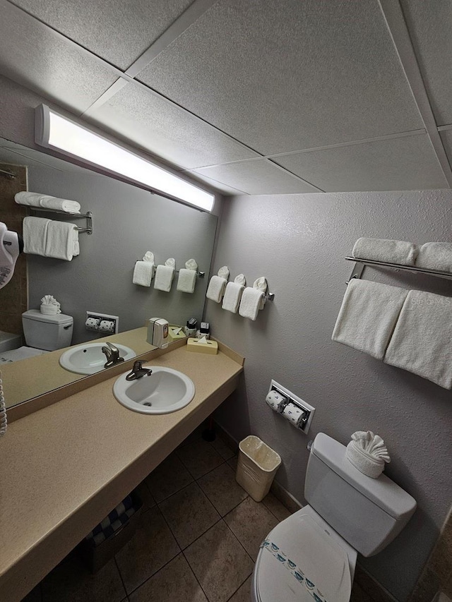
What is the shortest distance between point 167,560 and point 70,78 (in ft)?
7.12

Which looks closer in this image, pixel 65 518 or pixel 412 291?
pixel 65 518

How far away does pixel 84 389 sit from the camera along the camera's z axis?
4.06 ft

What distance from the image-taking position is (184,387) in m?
1.45

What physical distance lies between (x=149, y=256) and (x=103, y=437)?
1056 millimetres

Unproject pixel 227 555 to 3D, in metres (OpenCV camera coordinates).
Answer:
(0.01, 1.46, 1.27)

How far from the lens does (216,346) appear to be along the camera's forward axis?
6.17 ft

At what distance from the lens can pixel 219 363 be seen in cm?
177

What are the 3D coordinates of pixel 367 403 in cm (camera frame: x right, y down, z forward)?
(73, 53, 114)

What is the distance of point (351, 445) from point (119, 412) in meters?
1.19

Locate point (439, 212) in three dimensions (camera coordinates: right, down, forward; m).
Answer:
(0.89, -0.37, 0.92)

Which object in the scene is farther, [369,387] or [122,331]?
[122,331]

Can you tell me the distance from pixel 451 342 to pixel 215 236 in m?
1.61

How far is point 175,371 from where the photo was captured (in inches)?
60.7

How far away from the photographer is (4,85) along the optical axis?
0.76 m

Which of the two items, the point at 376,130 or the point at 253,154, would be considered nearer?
the point at 376,130

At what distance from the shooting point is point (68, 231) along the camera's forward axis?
3.50 feet

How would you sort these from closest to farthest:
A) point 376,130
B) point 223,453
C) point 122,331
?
point 376,130
point 122,331
point 223,453

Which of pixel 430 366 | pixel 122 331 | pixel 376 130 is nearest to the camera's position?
pixel 376 130

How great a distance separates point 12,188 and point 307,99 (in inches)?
43.4

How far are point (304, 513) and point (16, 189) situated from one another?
6.74ft

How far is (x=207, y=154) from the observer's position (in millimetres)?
1027

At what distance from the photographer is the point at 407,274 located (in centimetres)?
100
